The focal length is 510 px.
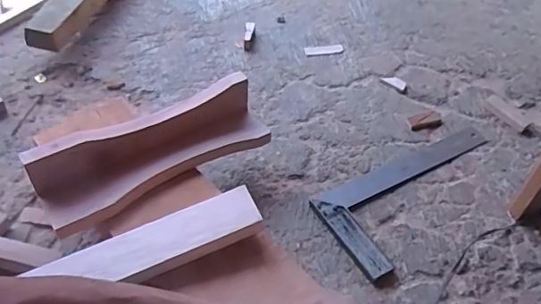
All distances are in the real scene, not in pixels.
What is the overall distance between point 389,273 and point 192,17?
70.8 cm

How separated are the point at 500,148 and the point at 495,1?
0.49 metres

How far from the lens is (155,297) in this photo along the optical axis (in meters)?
0.36

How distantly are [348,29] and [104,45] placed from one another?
513mm

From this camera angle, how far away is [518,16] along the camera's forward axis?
1.17 metres

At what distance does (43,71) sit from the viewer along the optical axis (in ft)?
3.18

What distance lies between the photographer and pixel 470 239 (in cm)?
74.5

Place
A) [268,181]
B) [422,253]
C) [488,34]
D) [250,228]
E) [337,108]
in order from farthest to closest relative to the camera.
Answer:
[488,34] → [337,108] → [268,181] → [422,253] → [250,228]

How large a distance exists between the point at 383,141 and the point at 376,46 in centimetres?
27.7

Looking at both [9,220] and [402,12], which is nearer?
[9,220]

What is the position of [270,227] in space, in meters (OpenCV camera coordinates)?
(0.001, 0.111, 0.744)

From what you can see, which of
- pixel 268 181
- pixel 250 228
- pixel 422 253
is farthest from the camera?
pixel 268 181

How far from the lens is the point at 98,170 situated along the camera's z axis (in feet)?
2.19

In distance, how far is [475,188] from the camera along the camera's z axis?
81.6 centimetres

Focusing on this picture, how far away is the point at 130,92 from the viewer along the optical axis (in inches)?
37.03

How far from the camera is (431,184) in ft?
2.68

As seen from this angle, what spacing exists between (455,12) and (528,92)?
0.28 metres

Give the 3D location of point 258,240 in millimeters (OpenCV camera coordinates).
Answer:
(-15, 114, 650)

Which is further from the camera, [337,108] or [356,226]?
[337,108]

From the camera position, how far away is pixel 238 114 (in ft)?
2.58

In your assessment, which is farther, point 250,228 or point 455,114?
point 455,114

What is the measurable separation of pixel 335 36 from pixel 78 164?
633mm

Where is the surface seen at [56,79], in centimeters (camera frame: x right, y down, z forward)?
(-40.5, -13.8, 96.0)
